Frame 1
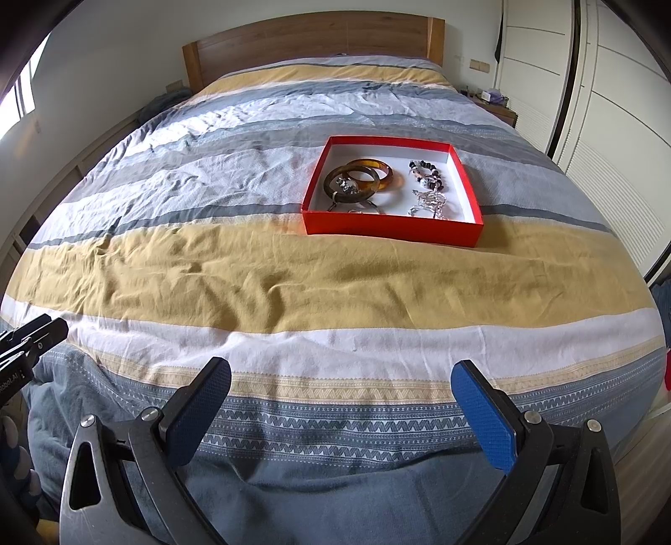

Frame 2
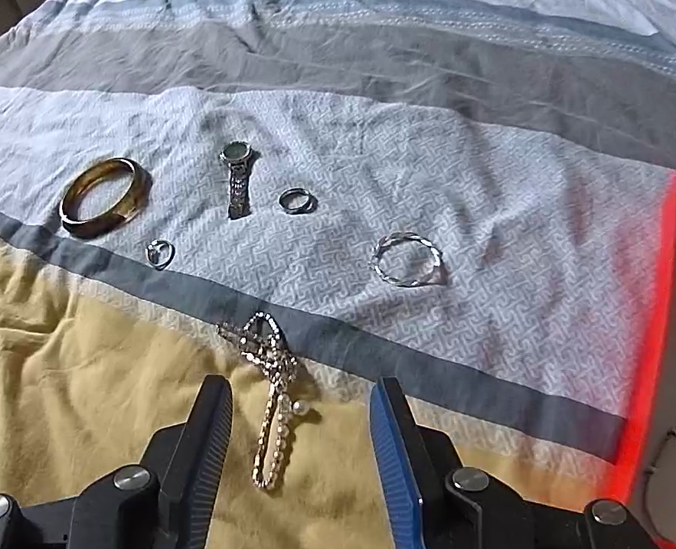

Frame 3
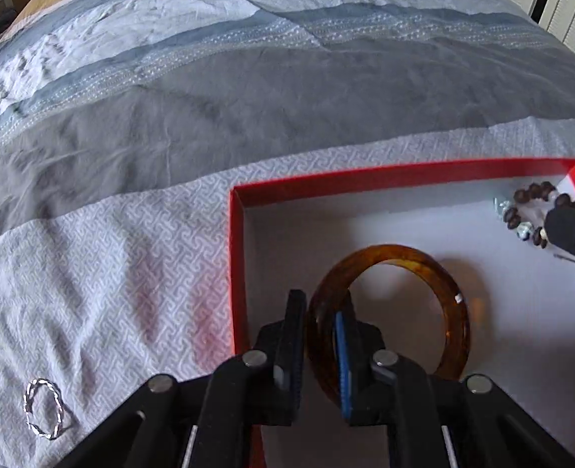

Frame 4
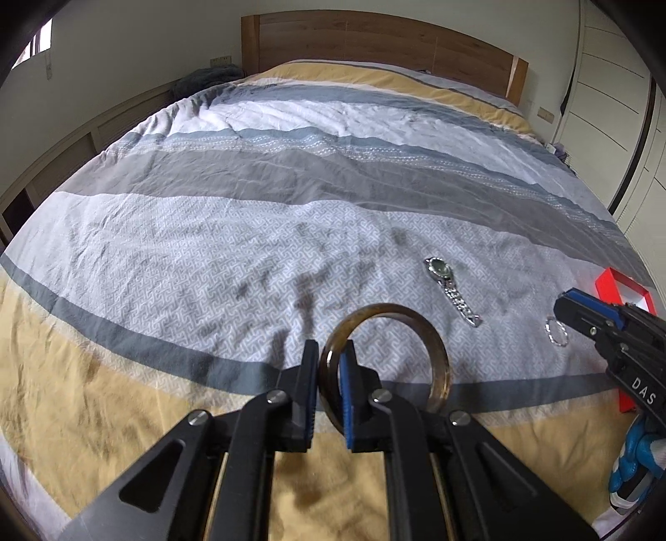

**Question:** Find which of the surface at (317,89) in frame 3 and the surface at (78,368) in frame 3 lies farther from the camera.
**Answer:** surface at (317,89) in frame 3

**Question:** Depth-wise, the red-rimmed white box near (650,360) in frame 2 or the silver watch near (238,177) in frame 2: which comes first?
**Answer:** red-rimmed white box

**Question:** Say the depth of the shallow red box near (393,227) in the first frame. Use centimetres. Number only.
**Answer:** 26.6

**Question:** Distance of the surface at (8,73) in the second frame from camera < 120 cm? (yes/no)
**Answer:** yes

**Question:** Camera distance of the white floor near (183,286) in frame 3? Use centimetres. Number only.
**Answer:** 14.9

